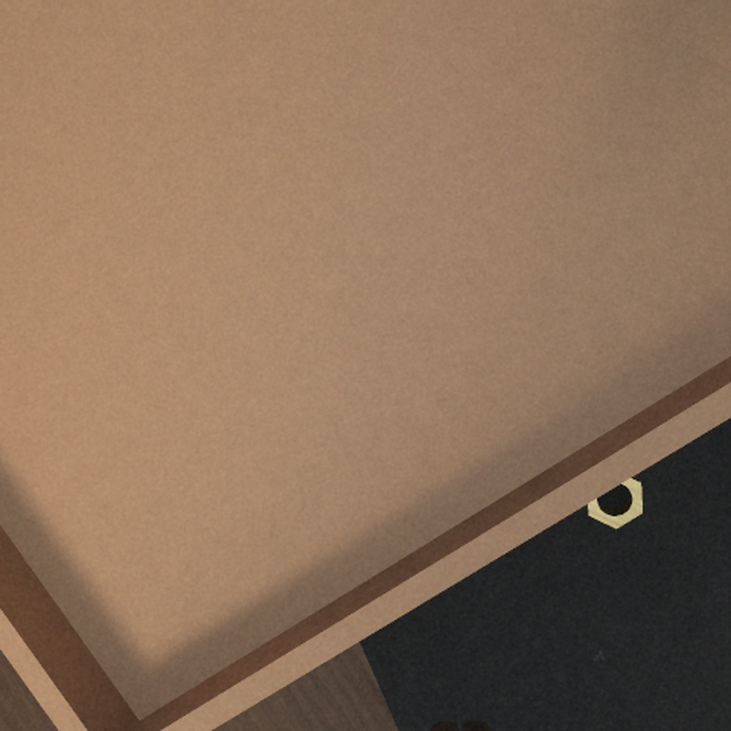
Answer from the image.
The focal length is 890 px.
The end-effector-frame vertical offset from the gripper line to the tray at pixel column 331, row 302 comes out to 3.2 centimeters up.
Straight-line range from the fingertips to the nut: 10.5 centimeters.
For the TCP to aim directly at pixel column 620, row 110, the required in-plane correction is 4.5 centimeters to the right and 7.7 centimeters up.
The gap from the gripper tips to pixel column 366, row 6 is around 16.0 centimeters.
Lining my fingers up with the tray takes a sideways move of 2.3 centimeters to the left.
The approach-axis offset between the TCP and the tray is 11.2 centimeters.
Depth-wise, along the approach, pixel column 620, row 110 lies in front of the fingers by 11.2 centimeters.
